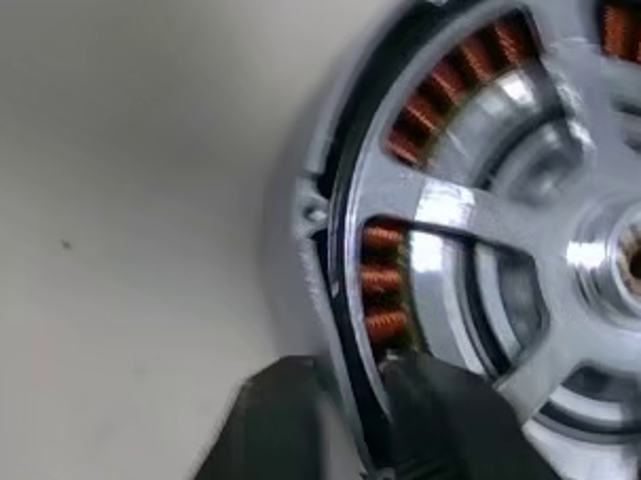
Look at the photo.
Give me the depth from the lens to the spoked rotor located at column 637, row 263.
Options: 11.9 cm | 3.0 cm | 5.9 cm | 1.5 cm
11.9 cm
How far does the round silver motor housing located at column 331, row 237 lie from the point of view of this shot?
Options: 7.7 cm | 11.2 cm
11.2 cm
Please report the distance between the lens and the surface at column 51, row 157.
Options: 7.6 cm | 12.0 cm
12.0 cm
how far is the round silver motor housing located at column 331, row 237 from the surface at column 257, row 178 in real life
2.1 cm
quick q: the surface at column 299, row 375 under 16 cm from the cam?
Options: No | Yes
Yes
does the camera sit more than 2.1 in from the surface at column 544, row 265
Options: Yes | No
Yes
